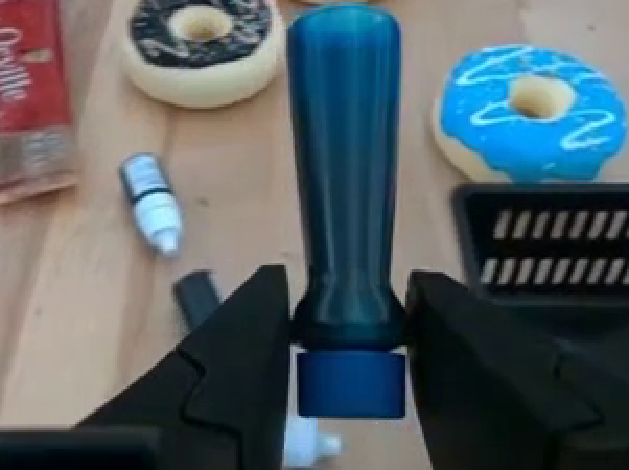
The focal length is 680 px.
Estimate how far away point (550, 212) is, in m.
0.239
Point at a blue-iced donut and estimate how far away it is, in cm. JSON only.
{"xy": [525, 109], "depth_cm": 30.6}
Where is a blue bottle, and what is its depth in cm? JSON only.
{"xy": [343, 174], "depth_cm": 10.4}
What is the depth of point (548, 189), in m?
0.236
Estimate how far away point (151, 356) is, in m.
0.250
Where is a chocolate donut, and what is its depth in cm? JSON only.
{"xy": [203, 32], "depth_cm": 33.6}
